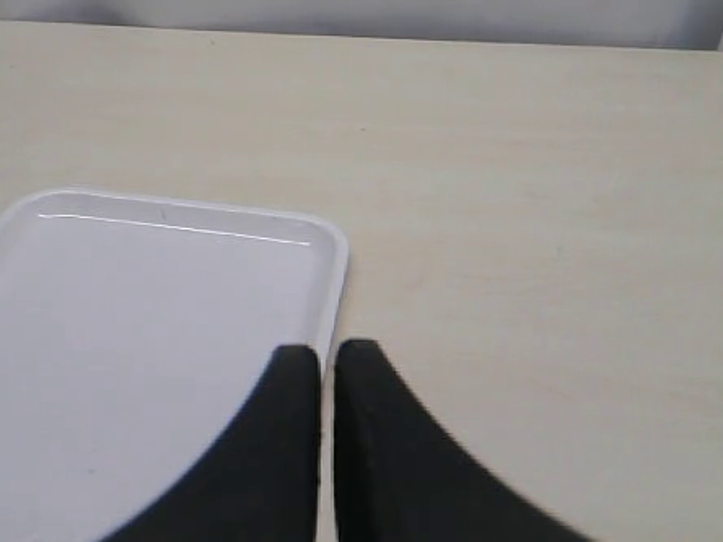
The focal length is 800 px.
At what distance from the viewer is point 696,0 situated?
63.9 cm

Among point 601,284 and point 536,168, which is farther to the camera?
point 536,168

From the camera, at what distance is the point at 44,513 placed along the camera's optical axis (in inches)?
11.79

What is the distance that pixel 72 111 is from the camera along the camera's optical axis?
21.25 inches

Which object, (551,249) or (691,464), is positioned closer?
(691,464)

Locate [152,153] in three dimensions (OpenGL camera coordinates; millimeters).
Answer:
(-134, 75, -501)

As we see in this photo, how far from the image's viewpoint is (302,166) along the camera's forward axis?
0.498 metres

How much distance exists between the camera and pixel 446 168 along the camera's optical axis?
506mm

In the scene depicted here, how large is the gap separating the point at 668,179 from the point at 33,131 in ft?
1.334

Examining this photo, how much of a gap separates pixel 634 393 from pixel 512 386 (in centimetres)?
5.3

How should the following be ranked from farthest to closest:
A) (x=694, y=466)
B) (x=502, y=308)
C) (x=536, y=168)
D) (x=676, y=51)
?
(x=676, y=51)
(x=536, y=168)
(x=502, y=308)
(x=694, y=466)

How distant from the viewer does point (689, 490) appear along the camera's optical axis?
1.105 ft

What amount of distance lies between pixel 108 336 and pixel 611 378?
0.764 feet

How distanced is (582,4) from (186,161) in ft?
1.143

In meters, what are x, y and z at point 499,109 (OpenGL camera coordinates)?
(0.096, 0.113, -0.566)

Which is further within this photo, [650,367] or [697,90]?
[697,90]

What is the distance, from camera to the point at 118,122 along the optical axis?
1.742 feet

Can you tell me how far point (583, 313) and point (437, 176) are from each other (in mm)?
133

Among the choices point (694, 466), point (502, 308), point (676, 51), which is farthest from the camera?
point (676, 51)

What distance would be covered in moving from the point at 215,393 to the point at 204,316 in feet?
0.168

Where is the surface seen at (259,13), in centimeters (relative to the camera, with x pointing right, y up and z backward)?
(-8.4, 21.3, -64.7)

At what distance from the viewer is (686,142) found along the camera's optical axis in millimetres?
543

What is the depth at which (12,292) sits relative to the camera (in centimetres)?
39.5
